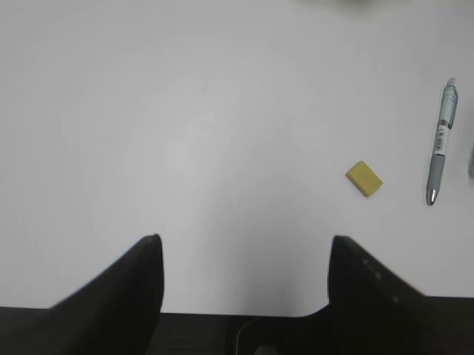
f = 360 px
How broad is the eraser located at (361, 174)? Tell me briefly.
=> Around 0.9 inches, I'd say.
Estimate the actual length of the eraser located at (361, 174). Tell me briefly.
=> around 1.3 inches
How far into the scene is the eraser located at (361, 174), counting from the camera? Tell me briefly.
=> 15.1 inches or so.
